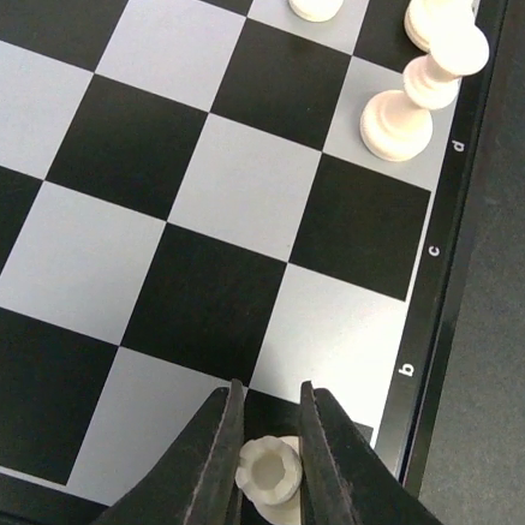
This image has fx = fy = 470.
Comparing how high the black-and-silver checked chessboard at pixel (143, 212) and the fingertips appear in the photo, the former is higher.
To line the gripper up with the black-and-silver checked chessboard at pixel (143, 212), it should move 3.2 cm to the left and 3.0 cm up.
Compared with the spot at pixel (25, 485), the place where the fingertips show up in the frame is higher.
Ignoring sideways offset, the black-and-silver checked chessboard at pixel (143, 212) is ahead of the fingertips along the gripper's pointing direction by 3.6 cm.
